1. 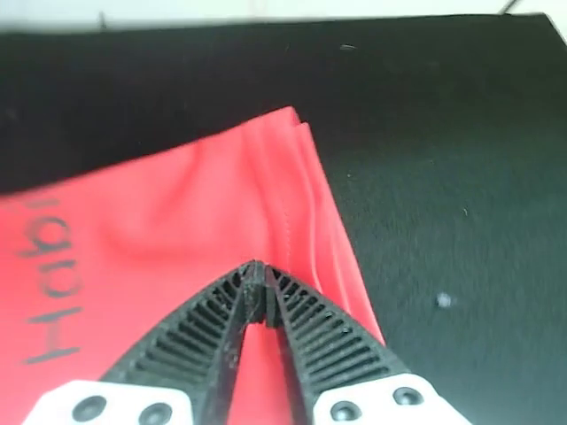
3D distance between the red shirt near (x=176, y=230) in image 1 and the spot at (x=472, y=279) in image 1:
6 inches
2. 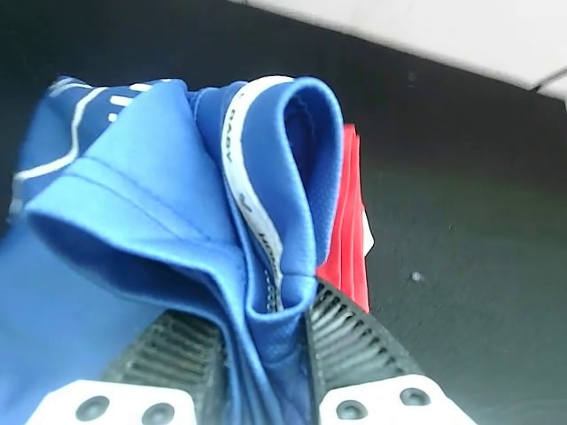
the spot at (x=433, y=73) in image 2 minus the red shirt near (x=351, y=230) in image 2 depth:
6 inches
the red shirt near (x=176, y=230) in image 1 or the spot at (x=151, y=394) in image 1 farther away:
the red shirt near (x=176, y=230) in image 1
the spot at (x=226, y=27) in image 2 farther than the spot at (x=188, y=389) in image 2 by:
9 inches
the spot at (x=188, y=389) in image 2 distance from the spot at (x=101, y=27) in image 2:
11 inches
